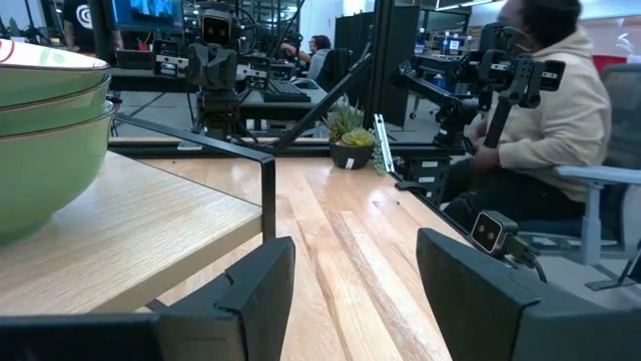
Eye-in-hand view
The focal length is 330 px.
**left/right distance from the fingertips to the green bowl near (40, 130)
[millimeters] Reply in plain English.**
The left/right gap between the gripper fingers and the green bowl near (40, 130) measures 112 millimeters to the left.

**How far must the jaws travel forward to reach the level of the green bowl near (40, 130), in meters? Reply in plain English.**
The approach depth from the fingertips to the green bowl near (40, 130) is about 0.018 meters.

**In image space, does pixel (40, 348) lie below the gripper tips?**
Yes.

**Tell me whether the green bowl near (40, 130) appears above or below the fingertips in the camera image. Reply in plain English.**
In the camera image, the green bowl near (40, 130) is above the fingertips.

